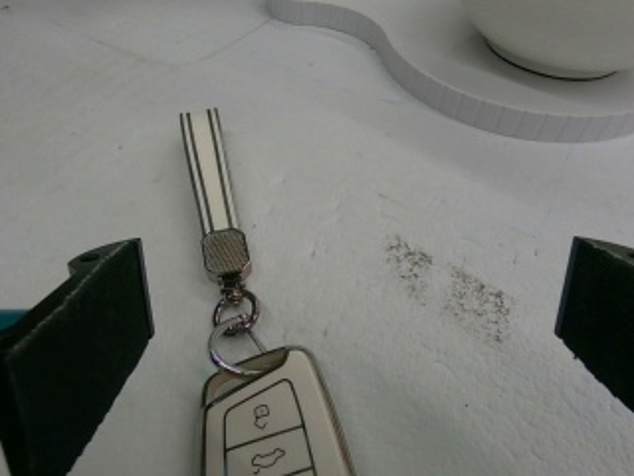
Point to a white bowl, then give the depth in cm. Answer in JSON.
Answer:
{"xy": [579, 30], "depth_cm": 18.7}

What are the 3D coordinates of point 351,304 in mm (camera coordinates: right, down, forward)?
(12, 23, 151)

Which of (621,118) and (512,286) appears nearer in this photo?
(512,286)

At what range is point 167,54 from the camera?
257 millimetres

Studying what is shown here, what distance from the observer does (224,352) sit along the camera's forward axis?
0.454 ft

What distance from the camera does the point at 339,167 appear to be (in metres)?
0.196

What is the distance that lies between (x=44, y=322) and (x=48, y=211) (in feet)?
0.448

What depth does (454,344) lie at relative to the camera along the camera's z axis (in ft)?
0.468

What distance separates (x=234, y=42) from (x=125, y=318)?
230 millimetres

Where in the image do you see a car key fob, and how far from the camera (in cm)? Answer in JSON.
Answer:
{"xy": [278, 425], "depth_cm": 11.0}

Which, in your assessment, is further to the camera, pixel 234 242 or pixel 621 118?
pixel 621 118

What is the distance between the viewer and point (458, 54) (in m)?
0.237

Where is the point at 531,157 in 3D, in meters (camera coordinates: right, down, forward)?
(0.101, -0.038, 0.204)

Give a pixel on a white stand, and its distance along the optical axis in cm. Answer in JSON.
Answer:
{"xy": [502, 84], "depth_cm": 22.1}

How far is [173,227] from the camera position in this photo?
0.562 feet

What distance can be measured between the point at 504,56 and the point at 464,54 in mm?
20

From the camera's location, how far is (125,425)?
12.3cm

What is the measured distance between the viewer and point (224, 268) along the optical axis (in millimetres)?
149

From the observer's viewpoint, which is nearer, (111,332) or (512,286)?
(111,332)

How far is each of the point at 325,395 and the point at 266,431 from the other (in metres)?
0.018
